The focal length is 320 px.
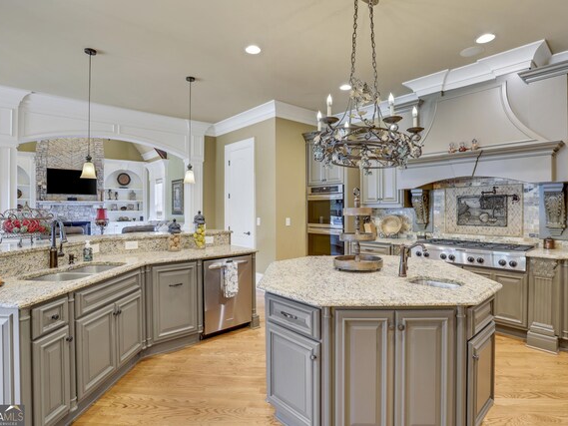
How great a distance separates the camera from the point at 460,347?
172cm

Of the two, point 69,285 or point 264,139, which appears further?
point 264,139

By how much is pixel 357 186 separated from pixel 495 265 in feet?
7.09

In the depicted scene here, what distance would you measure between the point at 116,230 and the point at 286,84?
26.2 feet

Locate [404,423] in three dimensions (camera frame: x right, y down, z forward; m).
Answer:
(0.65, 1.14, 1.75)

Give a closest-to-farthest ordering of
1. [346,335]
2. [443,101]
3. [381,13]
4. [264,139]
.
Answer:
[346,335], [381,13], [443,101], [264,139]

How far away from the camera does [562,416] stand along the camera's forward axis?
7.19 feet

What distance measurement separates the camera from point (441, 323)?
1731 mm

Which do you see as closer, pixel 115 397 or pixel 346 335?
pixel 346 335

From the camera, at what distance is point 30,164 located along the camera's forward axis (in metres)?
8.19

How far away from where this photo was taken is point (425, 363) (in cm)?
174

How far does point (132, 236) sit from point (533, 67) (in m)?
4.58

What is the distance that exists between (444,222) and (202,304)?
332 cm

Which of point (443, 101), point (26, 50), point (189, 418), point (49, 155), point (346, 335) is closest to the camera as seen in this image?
point (346, 335)

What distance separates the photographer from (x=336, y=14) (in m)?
2.71

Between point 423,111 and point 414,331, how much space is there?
129 inches

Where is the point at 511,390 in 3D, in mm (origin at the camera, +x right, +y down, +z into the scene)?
(1737, 1357, 2486)

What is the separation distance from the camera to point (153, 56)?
11.4ft

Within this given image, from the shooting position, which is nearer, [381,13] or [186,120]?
[381,13]

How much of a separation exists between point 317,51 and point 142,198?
29.3 feet

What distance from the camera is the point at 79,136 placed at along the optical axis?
4996 millimetres

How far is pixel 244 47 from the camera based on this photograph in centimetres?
325

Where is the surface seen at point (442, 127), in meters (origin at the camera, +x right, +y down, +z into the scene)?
(1.94, -1.05, 3.96)
